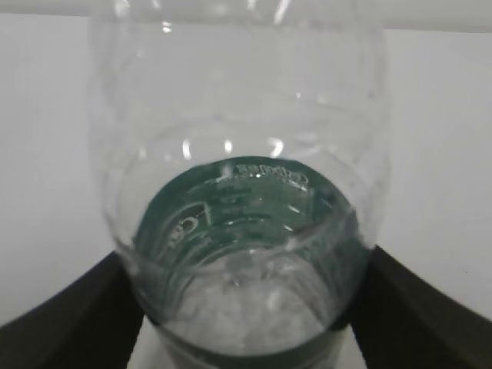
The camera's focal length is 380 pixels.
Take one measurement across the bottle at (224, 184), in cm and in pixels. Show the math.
Physical span ~ 16.9 cm
Opposite edges: (98, 184), (387, 184)
Apparent span = 387 - 98 = 289 px
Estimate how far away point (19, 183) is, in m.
0.226
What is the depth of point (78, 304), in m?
0.080
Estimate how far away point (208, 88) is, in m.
0.315
